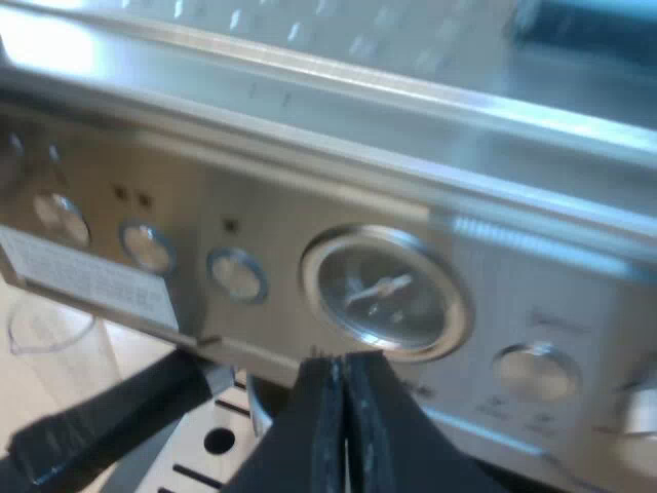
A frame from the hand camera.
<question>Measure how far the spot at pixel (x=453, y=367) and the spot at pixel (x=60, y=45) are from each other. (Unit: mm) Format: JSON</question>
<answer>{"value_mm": 134}</answer>
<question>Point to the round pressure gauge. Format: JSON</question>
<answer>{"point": [385, 292]}</answer>
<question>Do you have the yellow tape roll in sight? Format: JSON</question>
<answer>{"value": false}</answer>
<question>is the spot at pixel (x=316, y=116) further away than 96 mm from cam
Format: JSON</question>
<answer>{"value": true}</answer>
